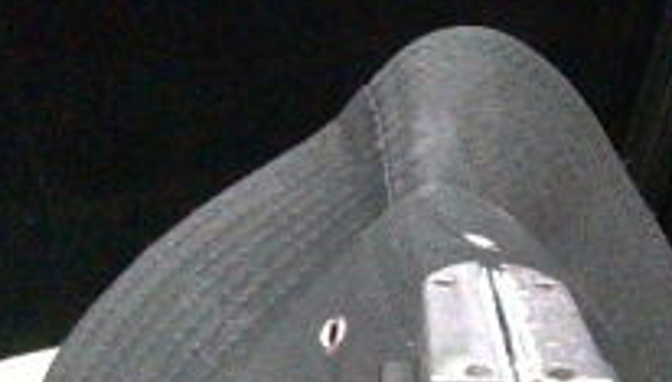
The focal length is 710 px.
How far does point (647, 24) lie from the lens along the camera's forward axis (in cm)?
135.5

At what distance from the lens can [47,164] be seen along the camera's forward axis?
3.761 feet

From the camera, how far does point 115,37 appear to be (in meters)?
1.08

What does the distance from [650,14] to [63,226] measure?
1.13 metres

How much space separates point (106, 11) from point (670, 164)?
110.0 centimetres

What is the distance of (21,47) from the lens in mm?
1049

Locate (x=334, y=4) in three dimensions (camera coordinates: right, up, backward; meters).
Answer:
(0.003, 0.290, -1.161)

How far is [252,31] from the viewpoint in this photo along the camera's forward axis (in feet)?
3.75

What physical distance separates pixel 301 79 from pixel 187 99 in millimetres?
185

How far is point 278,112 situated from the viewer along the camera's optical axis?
122.4 centimetres

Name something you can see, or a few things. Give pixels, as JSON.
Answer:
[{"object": "hat", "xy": [216, 350]}]

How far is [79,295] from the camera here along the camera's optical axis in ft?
4.22

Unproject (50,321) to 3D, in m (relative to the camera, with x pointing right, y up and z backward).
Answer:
(-0.497, -0.233, -1.292)

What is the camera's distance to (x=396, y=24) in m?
1.21

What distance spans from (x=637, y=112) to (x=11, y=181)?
3.807 feet
